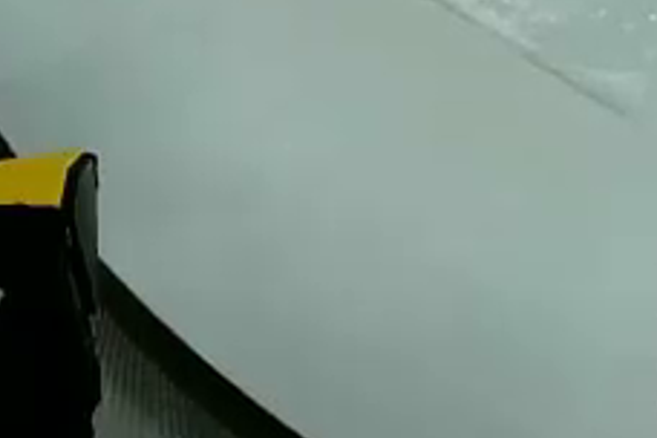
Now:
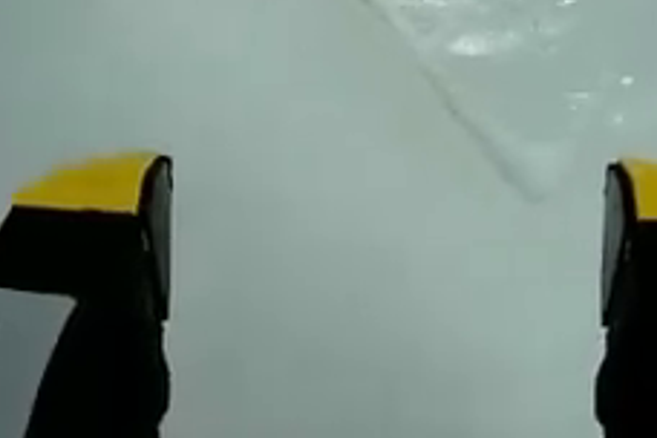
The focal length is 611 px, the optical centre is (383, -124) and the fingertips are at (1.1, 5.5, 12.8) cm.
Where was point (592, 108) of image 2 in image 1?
[654, 41]
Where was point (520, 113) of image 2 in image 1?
[596, 56]
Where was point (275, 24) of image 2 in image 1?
[375, 42]
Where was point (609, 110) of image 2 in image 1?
out of view
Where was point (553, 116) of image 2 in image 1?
[625, 52]
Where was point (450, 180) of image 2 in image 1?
[560, 121]
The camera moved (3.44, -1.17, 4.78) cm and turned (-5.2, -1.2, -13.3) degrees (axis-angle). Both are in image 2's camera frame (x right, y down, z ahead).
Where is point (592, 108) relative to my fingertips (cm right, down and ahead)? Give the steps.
Match in image 1: (654, 41)
Lens distortion: noticeable, but triangulation still works here
Without the rotation = (654, 41) rotated by (5.2, 1.2, 13.3) degrees = (624, 42)
Shift in y = 42 - 108 = -66 px
Pixels from centre = 42 - (-124) = 166 px
Depth = (focal length · move down - pixels from centre · move ahead) / shift = (611 · (-1.17) - 166 · 4.78) / (-66) = (-714.87 - 793.48) / (-66) = -1508.35 / (-66) = 22.9 cm
Right of the camera ≈ 8.6 cm
Down from the camera ≈ 9.6 cm
Offset = (right, down, depth) - fingertips = (8.6, 9.6, 22.9) - (1.1, 5.5, 12.8) = (7.5, 4.1, 10.1) cm
Between the fingers? no
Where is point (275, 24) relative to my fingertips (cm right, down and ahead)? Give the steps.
Match in image 1: (375, 42)
Lens distortion: small
Without the rotation = (375, 42) rotated by (5.2, 1.2, 13.3) degrees = (357, -21)
Shift in x = 357 - 275 = 82 px
Pixels from centre = 357 - 383 = -26 px
Depth = (focal length · move right - pixels from centre · move ahead) / shift = (611 · 3.44 - (-26) · 4.78) / 82 = (2101.84 - (-124.28)) / 82 = 2226.12 / 82 = 27.1 cm
Right of the camera ≈ -4.9 cm
Down from the camera ≈ 6.8 cm
Offset = (right, down, depth) - fingertips = (-4.9, 6.8, 27.1) - (1.1, 5.5, 12.8) = (-6.0, 1.3, 14.3) cm
Between the fingers? no
